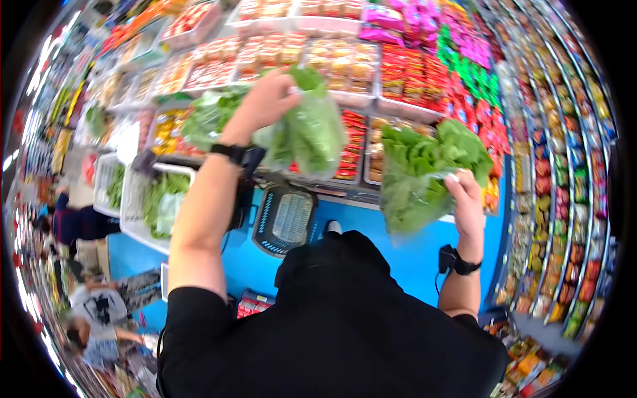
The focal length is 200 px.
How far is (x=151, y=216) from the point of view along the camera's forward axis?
0.935 meters

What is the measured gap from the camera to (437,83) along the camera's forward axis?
0.631m

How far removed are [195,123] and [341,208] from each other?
1.260 metres

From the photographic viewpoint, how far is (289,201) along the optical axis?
1.654m

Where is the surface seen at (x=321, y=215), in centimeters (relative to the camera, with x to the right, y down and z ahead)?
(6.8, 20.2, 164.3)

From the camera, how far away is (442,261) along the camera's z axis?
14.26 inches

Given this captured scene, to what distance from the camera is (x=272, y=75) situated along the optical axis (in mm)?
326

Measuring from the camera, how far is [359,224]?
1590 mm

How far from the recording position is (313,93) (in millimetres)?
407

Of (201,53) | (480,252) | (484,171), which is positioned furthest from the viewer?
(201,53)

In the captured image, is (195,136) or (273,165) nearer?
(273,165)

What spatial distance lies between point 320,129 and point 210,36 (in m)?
0.969

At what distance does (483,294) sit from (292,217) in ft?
7.769

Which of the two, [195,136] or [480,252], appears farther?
[195,136]

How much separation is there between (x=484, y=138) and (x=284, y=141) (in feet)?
3.196

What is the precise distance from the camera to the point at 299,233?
1.628 metres

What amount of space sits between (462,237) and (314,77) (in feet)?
1.901

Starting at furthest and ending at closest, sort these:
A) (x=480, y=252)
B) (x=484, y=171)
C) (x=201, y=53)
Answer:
1. (x=201, y=53)
2. (x=484, y=171)
3. (x=480, y=252)

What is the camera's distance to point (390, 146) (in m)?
0.501

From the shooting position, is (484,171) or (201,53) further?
(201,53)

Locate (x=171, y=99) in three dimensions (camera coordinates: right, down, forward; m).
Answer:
(-0.813, -0.524, 0.874)

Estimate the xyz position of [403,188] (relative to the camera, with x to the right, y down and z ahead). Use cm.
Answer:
(20.3, -0.6, 43.3)

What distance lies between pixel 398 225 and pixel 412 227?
0.118 feet
